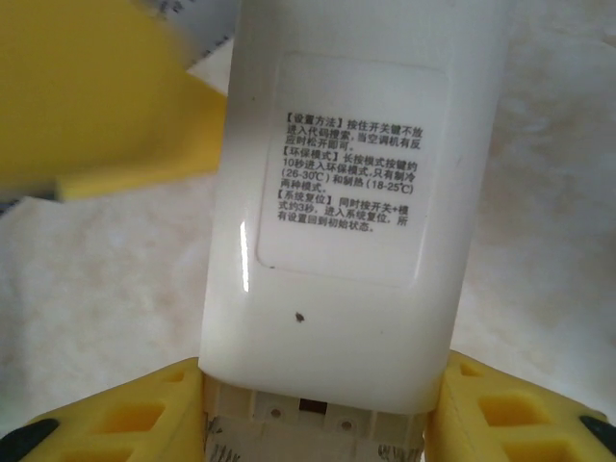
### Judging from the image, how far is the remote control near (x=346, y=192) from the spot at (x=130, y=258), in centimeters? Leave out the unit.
36.6

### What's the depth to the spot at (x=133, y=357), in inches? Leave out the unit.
13.1

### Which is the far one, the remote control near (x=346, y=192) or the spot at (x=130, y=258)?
spot at (x=130, y=258)

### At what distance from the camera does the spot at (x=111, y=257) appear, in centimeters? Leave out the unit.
39.3

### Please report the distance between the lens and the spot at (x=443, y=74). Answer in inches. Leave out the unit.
2.7

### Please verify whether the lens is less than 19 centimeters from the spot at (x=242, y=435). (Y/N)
Y

